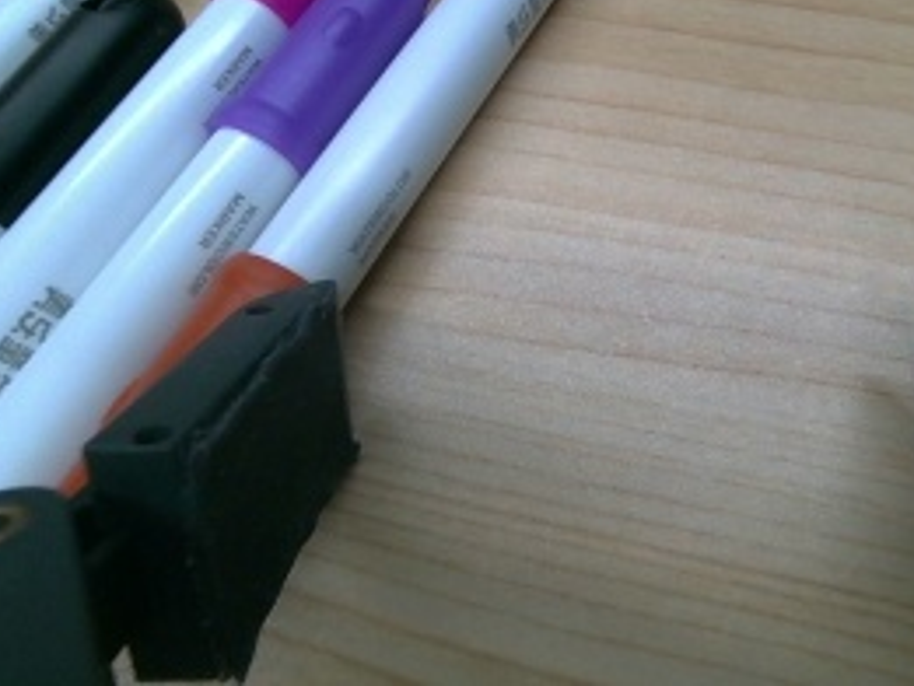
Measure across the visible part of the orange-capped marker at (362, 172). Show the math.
Actual size ≈ 1.4 cm
Edge pixels: (331, 147), (408, 209)
Apparent size = √((408 − 331)² + (209 − 147)²) = 99 px
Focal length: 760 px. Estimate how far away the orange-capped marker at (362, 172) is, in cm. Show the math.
Depth = focal length × actual size ÷ apparent size = 760 × 1.4 ÷ 99 = 10.7 cm
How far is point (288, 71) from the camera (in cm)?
11.0
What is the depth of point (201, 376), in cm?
6.2
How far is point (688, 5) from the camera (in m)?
0.142
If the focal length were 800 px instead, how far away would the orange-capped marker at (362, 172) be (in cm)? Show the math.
Depth = focal length × actual size ÷ apparent size = 800 × 1.4 ÷ 99 = 11.3 cm
